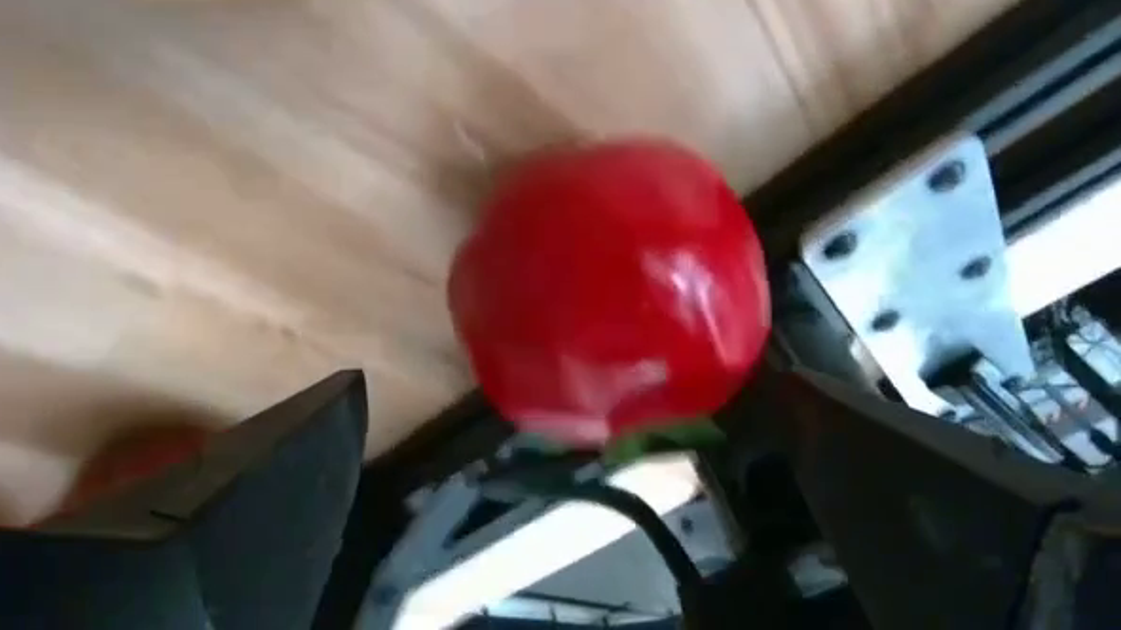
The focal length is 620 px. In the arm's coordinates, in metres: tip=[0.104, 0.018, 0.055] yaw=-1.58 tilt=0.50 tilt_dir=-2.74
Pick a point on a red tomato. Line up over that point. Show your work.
Red tomato: at (609, 287)
Going straight down, the gripper lands at: (567, 343)
Error right in the image: about 0.009 m
Error up in the image: about 0.010 m
Image right, in the arm's axes = (cos(yaw), sin(yaw)) = (cos(-1.58), sin(-1.58)) = (-0.009, -1.000)
Image up, in the arm's axes = (-sin(yaw), cos(yaw)) = (1.000, -0.009)
Move = error right * image right + error up * image up = 0.009 * (-0.009, -1.000) + 0.010 * (1.000, -0.009) = (0.010, -0.009) m
New position = tip + move = (0.104, 0.018) + (0.010, -0.009) = (0.114, 0.009) m
Length of the move = sqrt(0.010^2 + (-0.009)^2) = 0.013 m
Already lined up (within 0.02 m)? 0.013 < 0.02, so yes
